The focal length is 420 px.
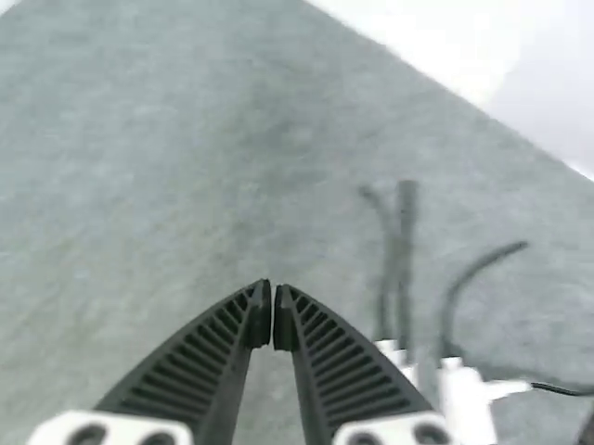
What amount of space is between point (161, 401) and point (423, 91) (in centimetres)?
35.4

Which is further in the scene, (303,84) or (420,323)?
(303,84)

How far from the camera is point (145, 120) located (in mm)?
361

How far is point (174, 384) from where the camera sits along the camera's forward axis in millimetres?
85

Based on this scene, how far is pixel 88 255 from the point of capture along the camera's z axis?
33.2 cm

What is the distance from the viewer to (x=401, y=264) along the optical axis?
13.01 inches

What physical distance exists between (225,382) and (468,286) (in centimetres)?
28.1

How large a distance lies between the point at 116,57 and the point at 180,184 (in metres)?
0.14

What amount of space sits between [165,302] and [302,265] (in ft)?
0.35

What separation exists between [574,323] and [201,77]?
1.185ft

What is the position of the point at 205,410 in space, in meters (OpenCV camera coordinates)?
(-0.017, 0.037, 0.081)

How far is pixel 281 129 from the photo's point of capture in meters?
0.36

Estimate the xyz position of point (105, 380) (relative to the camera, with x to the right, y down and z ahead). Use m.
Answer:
(-0.137, 0.118, 0.309)

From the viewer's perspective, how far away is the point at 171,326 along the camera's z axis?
1.041ft

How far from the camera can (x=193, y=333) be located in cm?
9.9

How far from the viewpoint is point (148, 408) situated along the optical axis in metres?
0.08

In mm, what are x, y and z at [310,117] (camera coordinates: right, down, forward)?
(15, -88, 365)

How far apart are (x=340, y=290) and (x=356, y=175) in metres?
0.10

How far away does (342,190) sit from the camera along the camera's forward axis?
0.35m

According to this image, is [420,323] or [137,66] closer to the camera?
[420,323]
